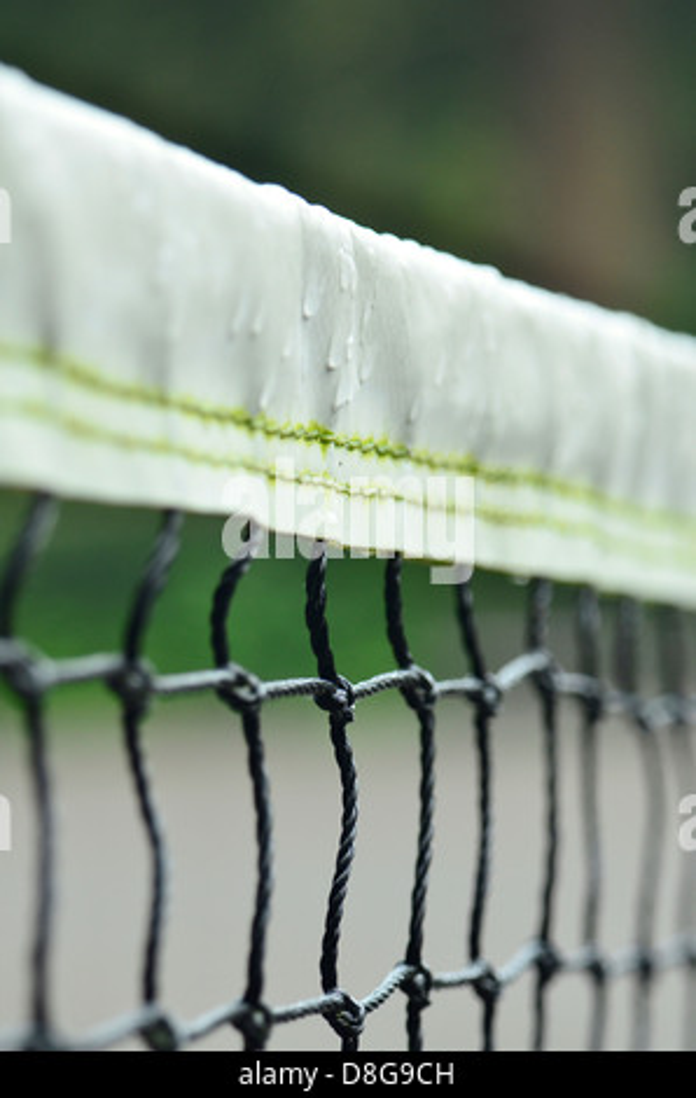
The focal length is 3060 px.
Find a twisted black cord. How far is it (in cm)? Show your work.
Pixel: (262, 800)
Opposite edges: (253, 529), (262, 1047)
Apparent size = √((262 − 253)² + (1047 − 529)²) = 518 px
Real size ≈ 7.4 cm
Depth = focal length × real size ÷ apparent size = 3060 × 7.4 ÷ 518 = 43.7 cm
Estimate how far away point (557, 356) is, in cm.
51.7
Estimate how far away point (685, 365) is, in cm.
57.4
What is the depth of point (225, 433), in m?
0.409
